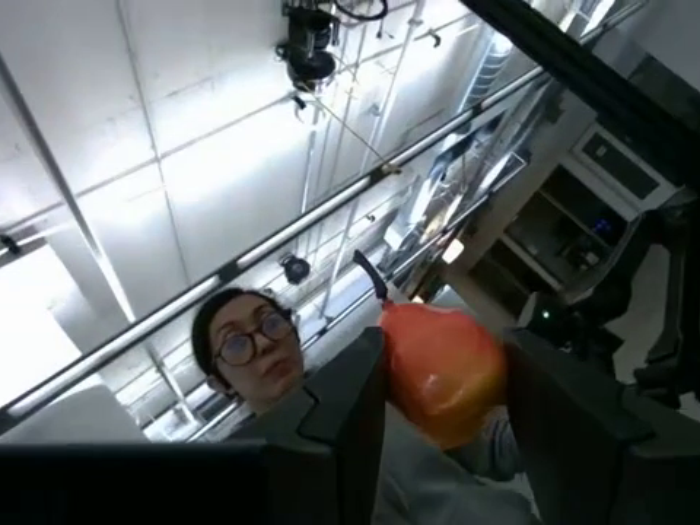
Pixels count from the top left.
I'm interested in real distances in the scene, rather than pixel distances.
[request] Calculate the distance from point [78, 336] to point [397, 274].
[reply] ~11.1 feet.
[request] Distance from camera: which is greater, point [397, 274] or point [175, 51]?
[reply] Point [397, 274].
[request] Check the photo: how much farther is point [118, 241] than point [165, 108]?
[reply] ~1.3 feet.
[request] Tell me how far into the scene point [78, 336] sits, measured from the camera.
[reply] ~9.2 feet.
